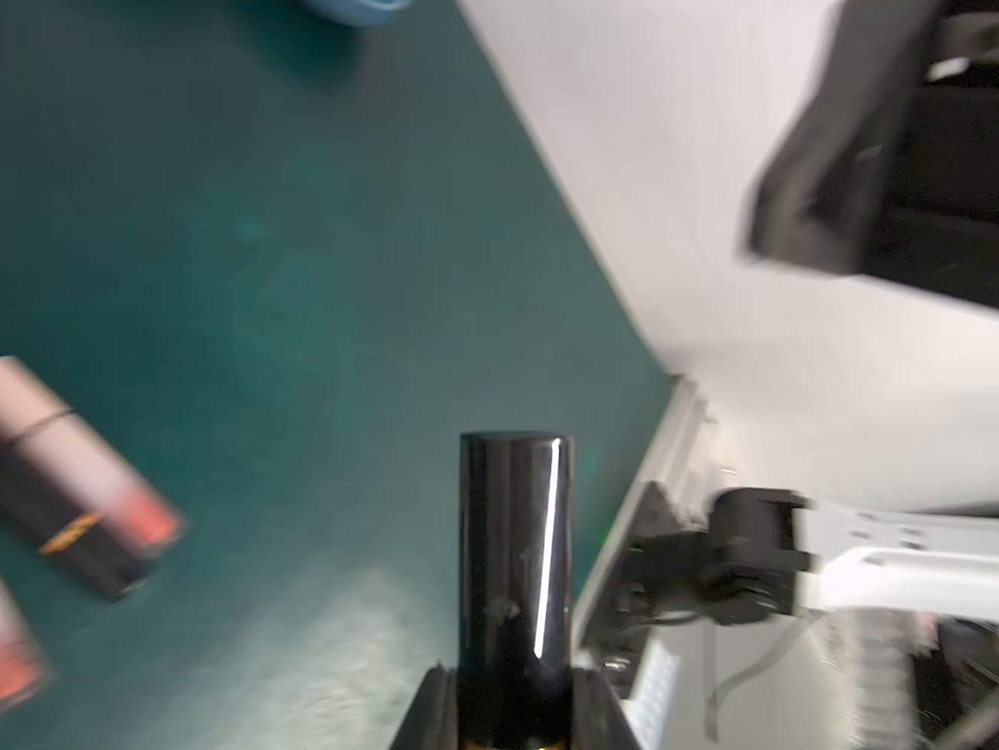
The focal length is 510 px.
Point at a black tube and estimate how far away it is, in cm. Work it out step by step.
Position in the image: (517, 582)
Opposite edges: (460, 656), (569, 657)
Apparent size = √((569 − 460)² + (657 − 656)²) = 109 px
Physical size ≈ 1.8 cm
Distance from the camera = focal length × physical size / apparent size = 510 × 1.8 / 109 = 8.4 cm
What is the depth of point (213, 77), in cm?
30.4
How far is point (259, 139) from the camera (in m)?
0.32
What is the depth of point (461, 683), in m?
0.08
